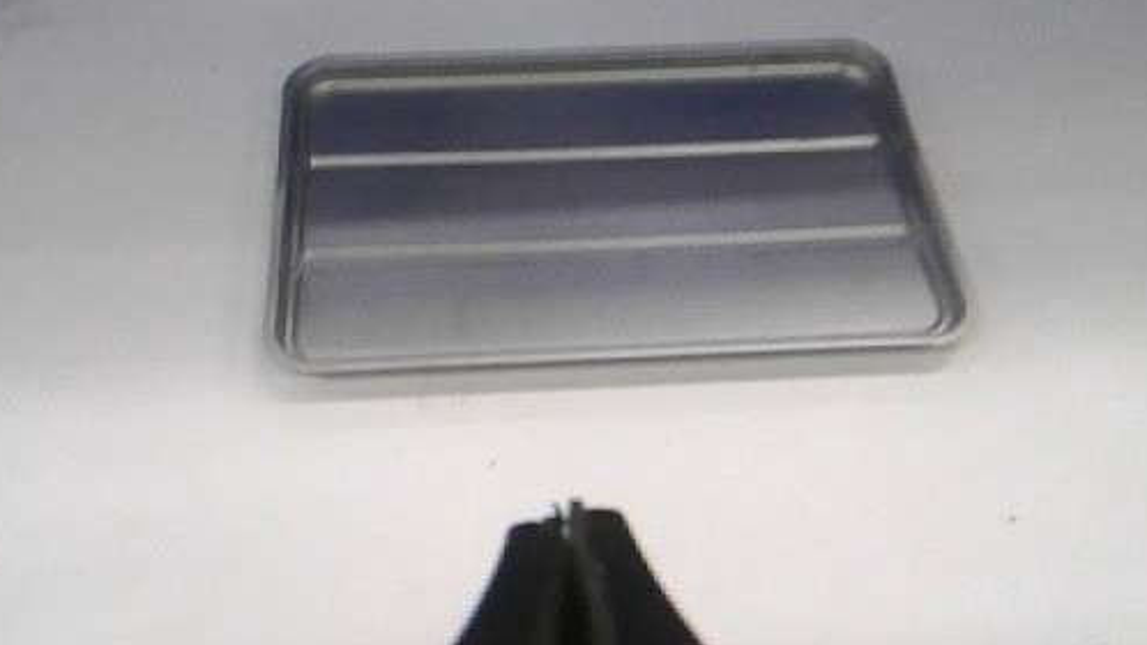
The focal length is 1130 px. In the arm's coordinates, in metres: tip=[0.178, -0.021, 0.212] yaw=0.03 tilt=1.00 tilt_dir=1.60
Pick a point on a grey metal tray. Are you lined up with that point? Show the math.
Grey metal tray: at (517, 208)
Where the gripper would land if it went straight down: below the image
Error right in the image ≈ -0.016 m
Error up in the image ≈ 0.226 m
Image right, in the arm's axes = (cos(yaw), sin(yaw)) = (cos(0.03), sin(0.03)) = (1.000, 0.030)
Image up, in the arm's axes = (-sin(yaw), cos(yaw)) = (-0.030, 1.000)
Move = error right · image right + error up · image up = -0.016 · (1.000, 0.030) + 0.226 · (-0.030, 1.000) = (-0.023, 0.226) m
New position = tip + move = (0.178, -0.021) + (-0.023, 0.226) = (0.155, 0.205) m
Length of the move = √((-0.023)² + 0.226²) = 0.227 m
Lined up (within 0.02 m)? 0.227 ≥ 0.02, so no
